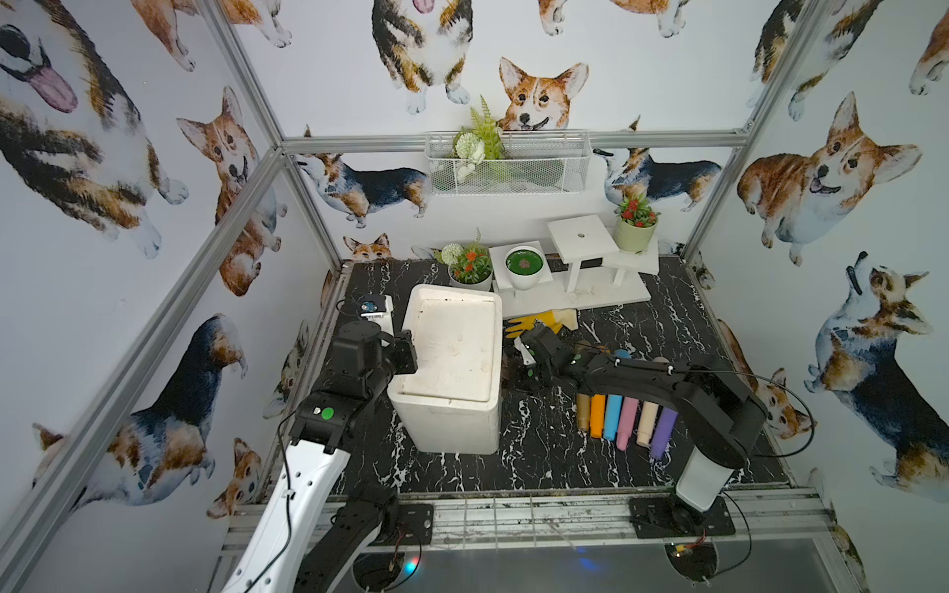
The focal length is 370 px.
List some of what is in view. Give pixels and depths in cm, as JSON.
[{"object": "white plastic drawer cabinet", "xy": [452, 404], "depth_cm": 64.8}, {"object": "white pot orange flowers", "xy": [470, 264], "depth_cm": 98.1}, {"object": "green fern white flower", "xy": [482, 141], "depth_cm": 82.6}, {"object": "white tiered display stand", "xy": [598, 274], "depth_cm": 116.5}, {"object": "white pot green moss", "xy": [524, 264], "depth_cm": 91.4}, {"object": "green pot red flowers", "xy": [635, 222], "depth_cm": 97.5}]
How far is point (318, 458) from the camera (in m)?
0.446
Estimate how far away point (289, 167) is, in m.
0.963
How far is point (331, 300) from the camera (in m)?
1.184
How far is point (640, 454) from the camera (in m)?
0.842
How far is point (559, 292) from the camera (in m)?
1.137
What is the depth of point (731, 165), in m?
1.003
